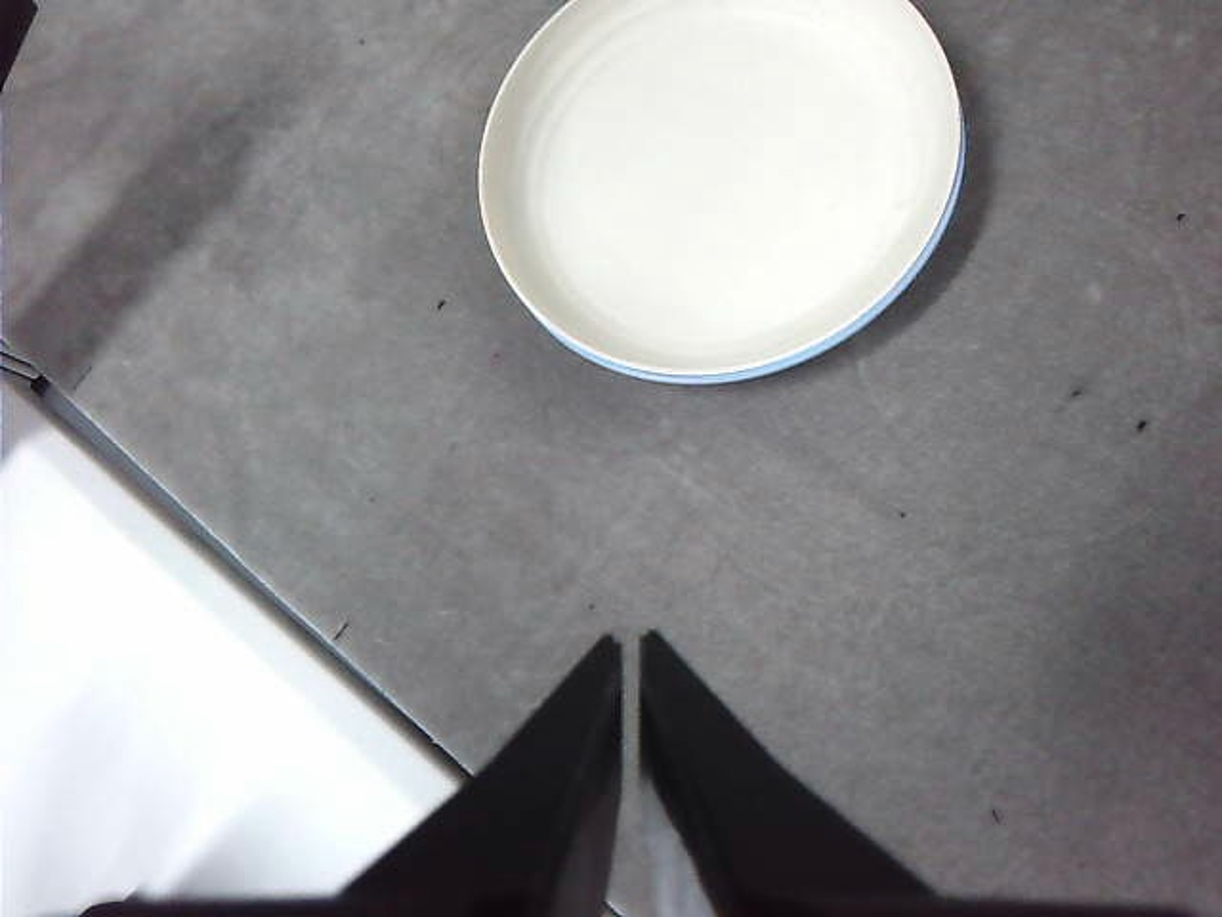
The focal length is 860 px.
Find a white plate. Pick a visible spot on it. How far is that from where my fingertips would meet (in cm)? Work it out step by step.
Where the fingertips would meet: at (633, 662), depth ≈ 12.3 cm
White plate: at (722, 172), depth ≈ 38.9 cm
Forward = object depth - fingertip depth = 38.9 - 12.3 = 26.6 cm
Right of the fingertips ≈ 4.2 cm
Down from the fingertips ≈ -15.7 cm
Distance = √(forward² + right² + down²) = √(26.6² + 4.2² + (-15.7)²) = 31.2 cm
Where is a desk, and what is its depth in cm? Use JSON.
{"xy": [955, 631], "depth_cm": 31.0}
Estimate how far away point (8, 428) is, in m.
0.464
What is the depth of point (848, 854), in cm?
7.1
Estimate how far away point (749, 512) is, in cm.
34.4
